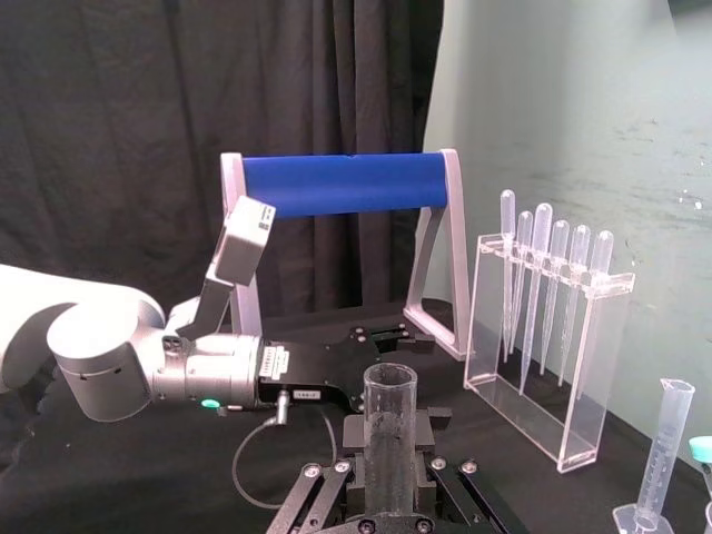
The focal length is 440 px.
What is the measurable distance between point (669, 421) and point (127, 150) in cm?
112.4

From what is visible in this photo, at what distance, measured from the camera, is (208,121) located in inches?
41.41

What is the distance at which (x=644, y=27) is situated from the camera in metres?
0.674

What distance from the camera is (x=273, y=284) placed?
3.777 feet

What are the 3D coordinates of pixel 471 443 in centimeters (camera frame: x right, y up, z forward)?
(11.2, -17.1, 44.1)

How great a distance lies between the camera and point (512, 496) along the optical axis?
0.377 m

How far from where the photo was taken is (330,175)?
51.3 cm

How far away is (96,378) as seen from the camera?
11.98 inches

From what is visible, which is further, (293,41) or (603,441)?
(293,41)

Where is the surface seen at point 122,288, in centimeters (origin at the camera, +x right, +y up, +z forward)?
(-20.1, -1.2, 36.9)

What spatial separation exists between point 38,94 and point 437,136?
1.000 metres

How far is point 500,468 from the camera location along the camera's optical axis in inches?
16.06

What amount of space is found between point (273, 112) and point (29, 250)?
672 mm

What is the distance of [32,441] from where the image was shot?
0.443 metres

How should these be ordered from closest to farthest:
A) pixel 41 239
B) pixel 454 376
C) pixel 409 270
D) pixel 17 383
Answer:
pixel 17 383
pixel 454 376
pixel 409 270
pixel 41 239

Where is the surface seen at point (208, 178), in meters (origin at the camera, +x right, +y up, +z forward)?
(-0.378, 0.238, 1.088)

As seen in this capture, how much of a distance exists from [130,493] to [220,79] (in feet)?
3.065

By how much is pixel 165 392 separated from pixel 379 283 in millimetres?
631

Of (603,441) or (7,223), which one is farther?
(7,223)

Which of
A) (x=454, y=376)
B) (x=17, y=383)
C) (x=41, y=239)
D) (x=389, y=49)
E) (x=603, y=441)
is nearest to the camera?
(x=17, y=383)

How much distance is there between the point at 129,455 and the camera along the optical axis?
1.390 feet

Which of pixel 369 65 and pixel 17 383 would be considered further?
pixel 369 65

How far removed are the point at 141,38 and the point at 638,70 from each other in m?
0.992
